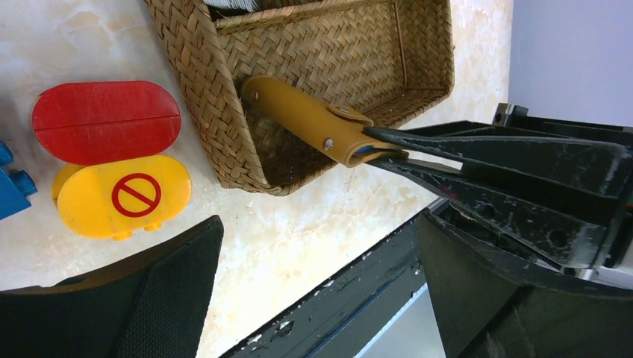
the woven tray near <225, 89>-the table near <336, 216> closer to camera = woven tray
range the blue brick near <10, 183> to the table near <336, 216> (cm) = 24.8
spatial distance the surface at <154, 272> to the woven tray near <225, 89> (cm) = 10.8
